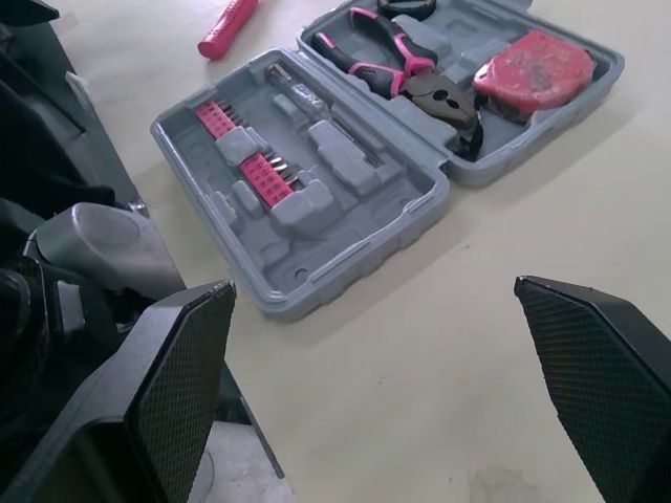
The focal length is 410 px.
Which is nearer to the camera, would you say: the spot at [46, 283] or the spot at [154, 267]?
The spot at [46, 283].
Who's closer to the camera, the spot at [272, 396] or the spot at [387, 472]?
The spot at [387, 472], I think.
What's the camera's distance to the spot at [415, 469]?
Depth: 168mm.
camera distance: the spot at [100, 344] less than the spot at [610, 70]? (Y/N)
N
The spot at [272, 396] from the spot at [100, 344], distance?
I'd say 161mm.
